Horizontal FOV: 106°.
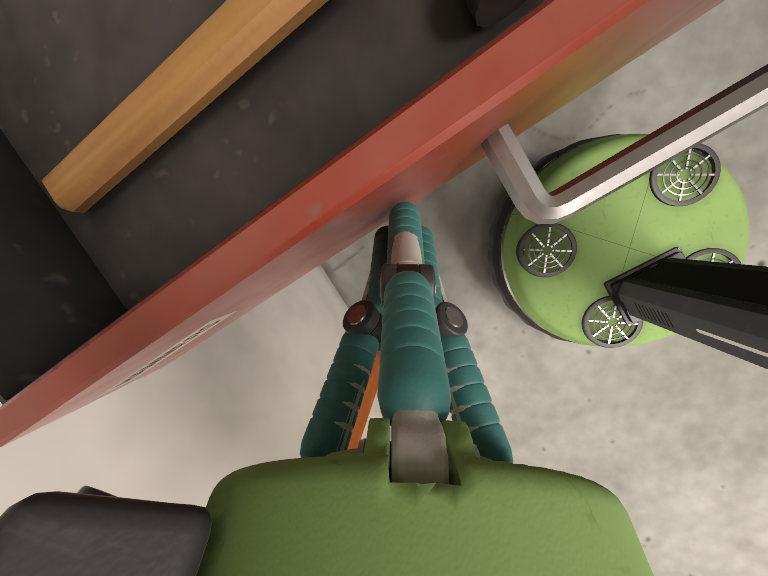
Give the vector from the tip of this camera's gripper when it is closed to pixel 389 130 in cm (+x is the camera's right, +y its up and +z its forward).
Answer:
(-0.7, 2.3, -5.0)

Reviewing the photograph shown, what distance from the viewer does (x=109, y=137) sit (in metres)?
0.157

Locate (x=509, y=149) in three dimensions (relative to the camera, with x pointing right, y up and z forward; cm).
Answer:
(4.6, 5.0, 10.6)

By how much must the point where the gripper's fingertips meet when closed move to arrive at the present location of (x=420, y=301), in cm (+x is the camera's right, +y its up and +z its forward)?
(0.0, -2.3, -5.9)

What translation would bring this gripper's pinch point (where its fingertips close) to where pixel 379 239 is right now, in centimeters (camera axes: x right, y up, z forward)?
(-1.1, 0.1, -0.1)

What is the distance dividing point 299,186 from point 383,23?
12.0 centimetres

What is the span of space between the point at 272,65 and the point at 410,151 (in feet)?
0.433

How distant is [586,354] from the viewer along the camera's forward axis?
0.990m

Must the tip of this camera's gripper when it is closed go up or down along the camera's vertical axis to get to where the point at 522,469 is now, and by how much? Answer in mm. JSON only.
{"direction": "down", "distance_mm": 44}

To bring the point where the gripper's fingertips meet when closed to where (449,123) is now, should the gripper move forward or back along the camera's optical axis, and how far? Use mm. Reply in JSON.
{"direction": "back", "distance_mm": 53}

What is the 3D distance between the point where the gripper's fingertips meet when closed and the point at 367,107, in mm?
81

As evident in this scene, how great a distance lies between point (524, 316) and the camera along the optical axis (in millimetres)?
868

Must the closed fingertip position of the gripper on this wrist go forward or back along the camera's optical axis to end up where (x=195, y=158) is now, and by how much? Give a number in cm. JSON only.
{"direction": "forward", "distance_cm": 4.4}

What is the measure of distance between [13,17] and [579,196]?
0.327 metres

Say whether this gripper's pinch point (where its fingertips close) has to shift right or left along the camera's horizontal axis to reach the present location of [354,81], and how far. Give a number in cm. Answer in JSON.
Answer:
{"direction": "left", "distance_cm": 2.4}

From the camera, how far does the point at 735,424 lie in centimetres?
95.8

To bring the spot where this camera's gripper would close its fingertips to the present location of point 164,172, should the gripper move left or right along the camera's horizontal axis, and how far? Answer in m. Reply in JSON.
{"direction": "left", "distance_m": 0.143}

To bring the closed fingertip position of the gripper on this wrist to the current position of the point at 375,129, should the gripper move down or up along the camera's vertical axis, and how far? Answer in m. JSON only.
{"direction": "up", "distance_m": 0.024}

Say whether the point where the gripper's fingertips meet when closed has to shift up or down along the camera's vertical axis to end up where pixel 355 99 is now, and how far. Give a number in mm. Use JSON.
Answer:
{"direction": "up", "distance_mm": 80}

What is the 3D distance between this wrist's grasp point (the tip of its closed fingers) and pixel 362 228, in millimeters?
23
